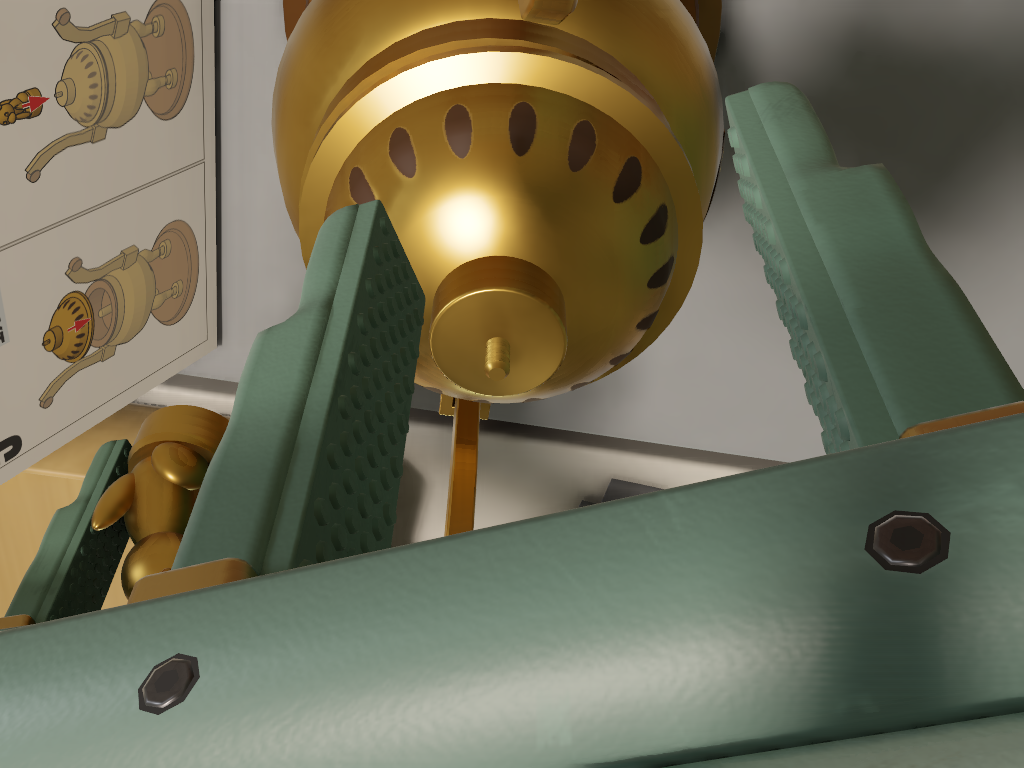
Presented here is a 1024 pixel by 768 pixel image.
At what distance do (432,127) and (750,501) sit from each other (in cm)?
18.7

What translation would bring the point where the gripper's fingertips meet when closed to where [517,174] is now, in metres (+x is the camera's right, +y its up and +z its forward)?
(-0.007, 0.022, 0.081)

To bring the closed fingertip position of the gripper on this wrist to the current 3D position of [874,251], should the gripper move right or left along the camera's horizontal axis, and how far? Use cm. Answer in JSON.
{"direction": "right", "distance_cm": 2.9}

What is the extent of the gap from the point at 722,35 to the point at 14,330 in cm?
30.5

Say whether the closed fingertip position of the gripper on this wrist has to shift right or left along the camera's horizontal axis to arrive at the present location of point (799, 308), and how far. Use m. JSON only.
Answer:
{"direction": "right", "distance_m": 0.022}

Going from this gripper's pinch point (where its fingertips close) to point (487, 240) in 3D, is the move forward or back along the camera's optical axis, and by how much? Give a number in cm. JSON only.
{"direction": "forward", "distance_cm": 8.5}

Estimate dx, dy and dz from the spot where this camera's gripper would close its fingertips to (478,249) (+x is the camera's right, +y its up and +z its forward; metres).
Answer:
(-0.016, 0.005, 0.086)

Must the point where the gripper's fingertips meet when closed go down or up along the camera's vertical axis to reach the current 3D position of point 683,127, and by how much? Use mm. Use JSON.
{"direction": "up", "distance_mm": 45}

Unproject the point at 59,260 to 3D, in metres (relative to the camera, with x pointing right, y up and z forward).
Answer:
(-0.176, 0.048, 0.376)

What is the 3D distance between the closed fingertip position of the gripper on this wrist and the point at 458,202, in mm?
86

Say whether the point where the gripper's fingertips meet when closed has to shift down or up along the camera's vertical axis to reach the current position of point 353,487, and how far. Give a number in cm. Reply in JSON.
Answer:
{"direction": "down", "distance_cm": 4.0}

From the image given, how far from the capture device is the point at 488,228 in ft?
0.767

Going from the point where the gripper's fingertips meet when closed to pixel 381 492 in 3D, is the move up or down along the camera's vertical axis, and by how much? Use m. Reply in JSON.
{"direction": "down", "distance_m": 0.041}

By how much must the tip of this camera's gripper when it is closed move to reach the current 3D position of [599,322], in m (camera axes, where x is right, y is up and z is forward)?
(0.015, -0.012, 0.103)

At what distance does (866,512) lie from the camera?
0.060m

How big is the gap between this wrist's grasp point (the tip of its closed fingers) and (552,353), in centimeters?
9.0

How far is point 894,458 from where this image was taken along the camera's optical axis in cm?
6.3

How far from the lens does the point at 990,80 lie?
408 millimetres

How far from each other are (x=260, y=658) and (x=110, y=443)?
281 millimetres

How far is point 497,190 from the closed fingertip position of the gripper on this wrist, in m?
0.083
